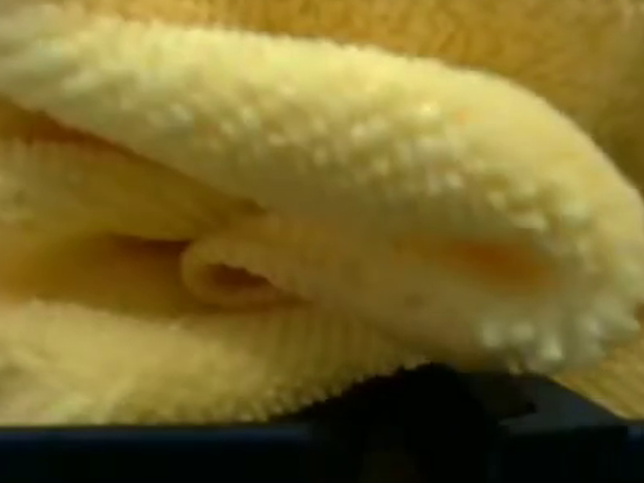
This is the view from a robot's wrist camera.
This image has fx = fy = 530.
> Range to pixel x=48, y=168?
7.6 cm
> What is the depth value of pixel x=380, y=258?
7.3 cm
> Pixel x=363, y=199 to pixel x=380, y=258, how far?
1.0 cm
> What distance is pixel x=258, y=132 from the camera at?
6.6 cm
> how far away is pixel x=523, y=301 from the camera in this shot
6.9 cm
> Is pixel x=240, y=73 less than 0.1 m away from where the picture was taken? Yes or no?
yes
